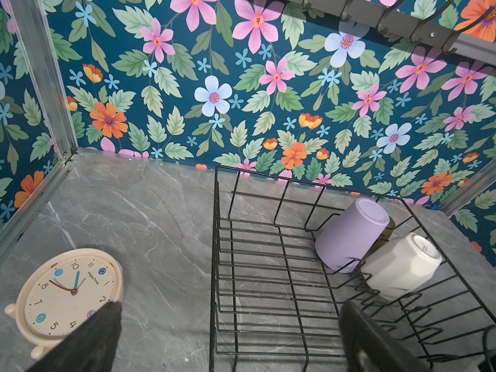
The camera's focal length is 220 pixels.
**If a flashlight at the round cream clock were aimed straight at the lilac tumbler, which way across the photo would its beam point, right or left?**
right

**After rotating the image a quarter turn to the right, would the round cream clock sit below or above the lilac tumbler?**
above

